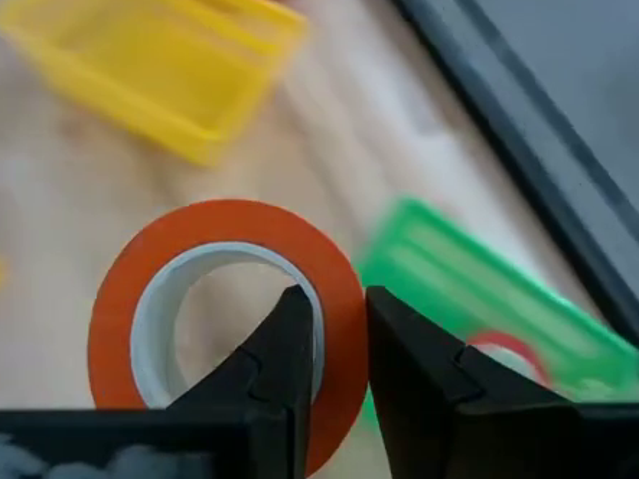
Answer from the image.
Between the spot at (x=25, y=221) and the spot at (x=633, y=453), the one lying at greater depth is the spot at (x=25, y=221).
The orange tape roll at pixel (x=227, y=315) has a depth from the camera of 27.0 centimeters.
Going straight from the spot at (x=198, y=318) to the orange tape roll at pixel (x=227, y=315) covers 1.6 centimeters.
The distance between the lens and the spot at (x=502, y=248) is 33.0 centimeters.
